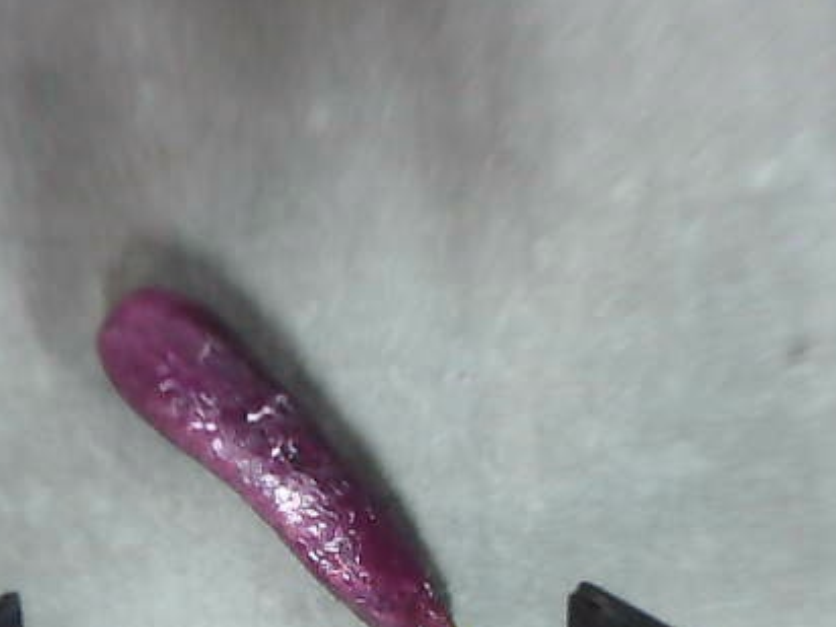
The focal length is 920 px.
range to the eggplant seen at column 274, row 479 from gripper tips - 0.139 meters
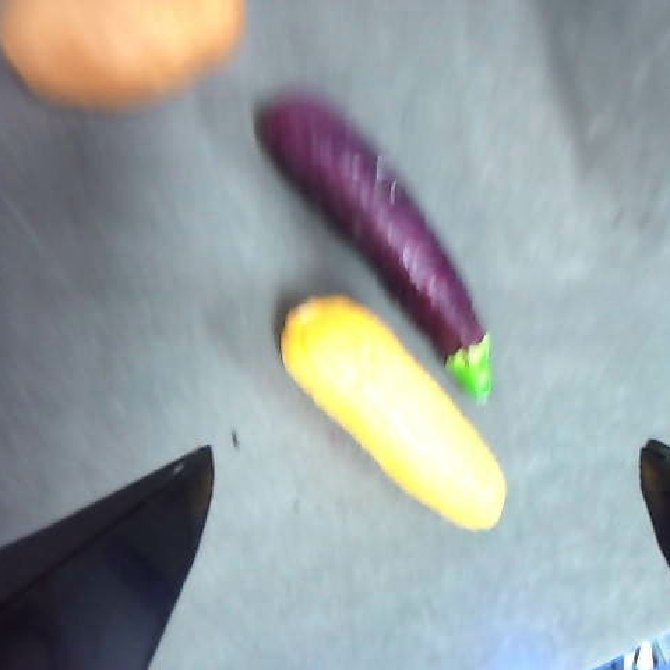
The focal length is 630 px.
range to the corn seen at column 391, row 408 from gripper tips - 0.130 meters
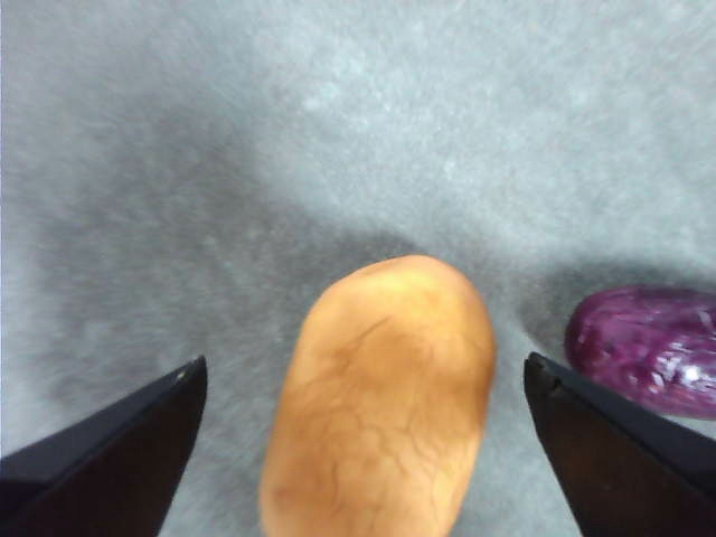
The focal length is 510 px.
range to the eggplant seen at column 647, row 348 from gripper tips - 0.080 meters
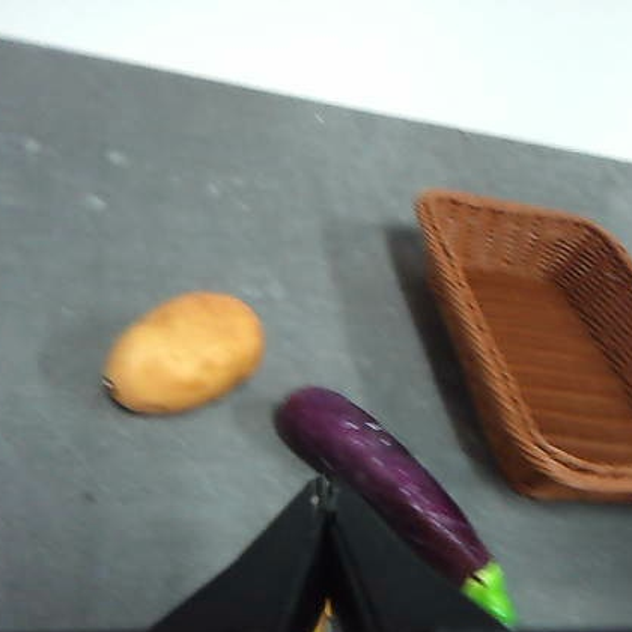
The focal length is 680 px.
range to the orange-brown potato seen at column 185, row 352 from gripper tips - 0.238 meters
